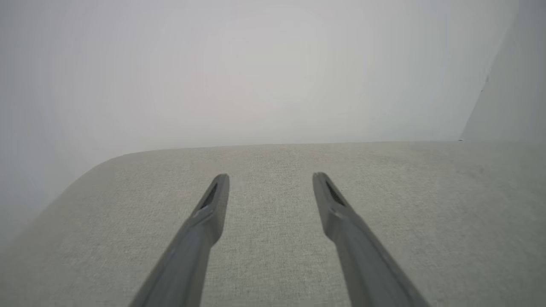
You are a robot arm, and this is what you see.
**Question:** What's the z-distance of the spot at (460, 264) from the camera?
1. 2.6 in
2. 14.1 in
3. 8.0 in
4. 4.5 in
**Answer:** 3.

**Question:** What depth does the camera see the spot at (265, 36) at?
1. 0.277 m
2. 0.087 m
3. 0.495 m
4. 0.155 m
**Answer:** 3.

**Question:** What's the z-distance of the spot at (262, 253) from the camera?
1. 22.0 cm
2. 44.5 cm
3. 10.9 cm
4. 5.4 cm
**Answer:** 1.

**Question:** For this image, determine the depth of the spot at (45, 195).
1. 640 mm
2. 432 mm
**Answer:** 1.

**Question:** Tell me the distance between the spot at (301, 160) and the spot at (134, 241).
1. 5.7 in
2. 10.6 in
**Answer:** 2.

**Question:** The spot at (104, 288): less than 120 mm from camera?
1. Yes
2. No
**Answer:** 2.

